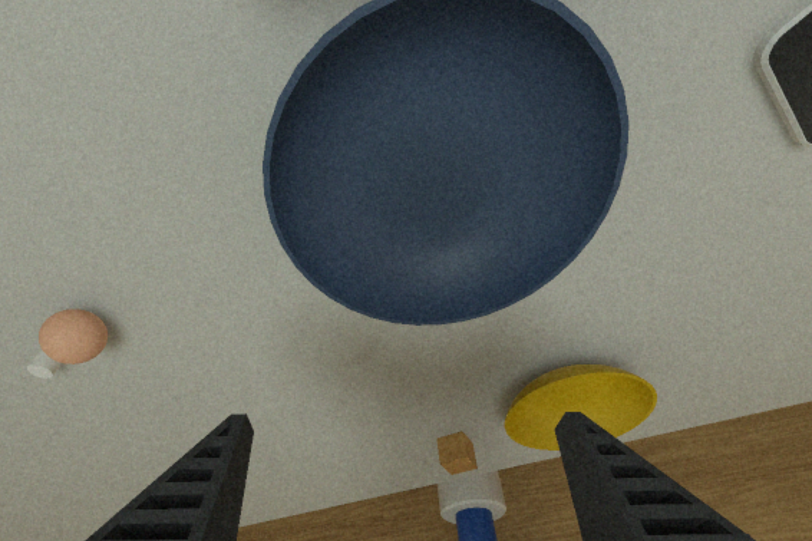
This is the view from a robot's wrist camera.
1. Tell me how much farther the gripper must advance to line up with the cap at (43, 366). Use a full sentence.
For the fingertips to be even with the cap at (43, 366), the arm must advance 13.6 cm.
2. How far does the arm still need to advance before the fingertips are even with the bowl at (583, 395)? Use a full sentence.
The remaining forward travel before the fingers are even with the bowl at (583, 395) is 14.5 cm.
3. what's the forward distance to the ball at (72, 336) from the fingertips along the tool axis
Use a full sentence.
The ball at (72, 336) lies ahead of the gripper tips, along the gripper axis, by 12.0 cm.
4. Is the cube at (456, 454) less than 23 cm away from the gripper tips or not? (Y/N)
N
